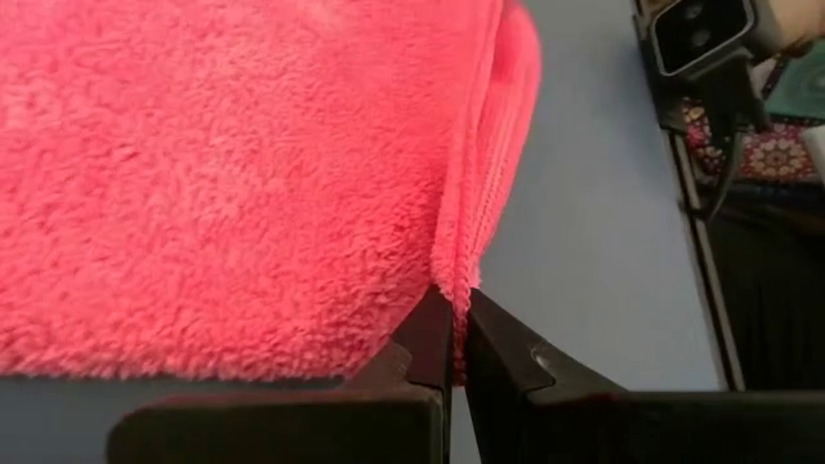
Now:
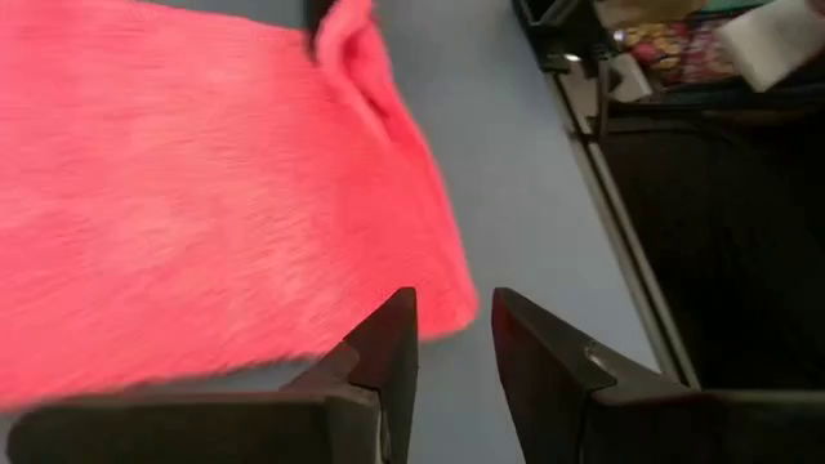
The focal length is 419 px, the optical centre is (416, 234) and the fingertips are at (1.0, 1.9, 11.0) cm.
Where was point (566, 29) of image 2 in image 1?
[700, 88]
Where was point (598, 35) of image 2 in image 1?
[745, 105]
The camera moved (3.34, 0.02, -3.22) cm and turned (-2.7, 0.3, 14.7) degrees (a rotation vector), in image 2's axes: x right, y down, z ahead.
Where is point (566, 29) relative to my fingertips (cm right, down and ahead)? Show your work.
Same point in image 1: (700, 88)
Lens distortion: small
Corrected for the turn = (700, 88) rotated by (2.7, -0.3, -14.7) degrees = (653, -3)
Parallax in x = 653 - 566 = 87 px
Pixels from centre = 653 - 416 = 237 px
Depth = (focal length × move right - pixels from centre × move ahead) / parallax = (419 × 3.34 - 237 × (-3.22)) / 87 = (1399.46 - (-763.14)) / 87 = 2162.6 / 87 = 24.9 cm
Right of the camera ≈ 9.0 cm
Down from the camera ≈ -12.3 cm
Offset = (right, down, depth) - fingertips = (9.0, -12.3, 24.9) - (1.0, 1.9, 11.0) = (8.0, -14.2, 13.9) cm
If I closed now, would that point be between the fingertips? no
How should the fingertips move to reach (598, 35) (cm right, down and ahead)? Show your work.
Same point in image 1: (745, 105)
Lens distortion: small
Corrected for the turn = (745, 105) rotated by (2.7, -0.3, -14.7) degrees = (701, 3)
Parallax in x = 701 - 598 = 103 px
Pixels from centre = 701 - 416 = 285 px
Depth = (focal length × move right - pixels from centre × move ahead) / parallax = (419 × 3.34 - 285 × (-3.22)) / 103 = (1399.46 - (-917.7)) / 103 = 2317.16 / 103 = 22.5 cm
Right of the camera ≈ 9.9 cm
Down from the camera ≈ -10.8 cm
Offset = (right, down, depth) - fingertips = (9.9, -10.8, 22.5) - (1.0, 1.9, 11.0) = (8.9, -12.7, 11.5) cm
If I closed now, would that point be between the fingertips? no
